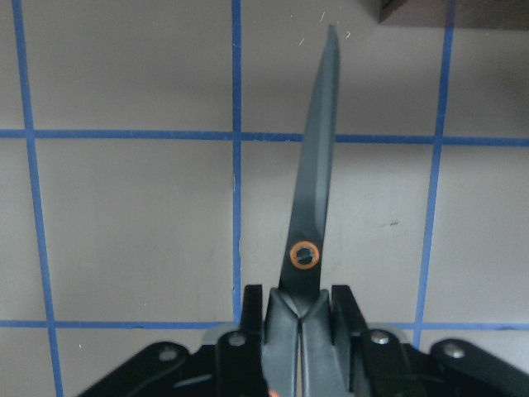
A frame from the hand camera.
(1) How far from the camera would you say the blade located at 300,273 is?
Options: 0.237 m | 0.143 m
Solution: 0.143 m
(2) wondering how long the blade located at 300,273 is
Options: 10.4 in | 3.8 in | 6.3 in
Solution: 3.8 in
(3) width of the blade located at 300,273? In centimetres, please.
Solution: 1.2 cm
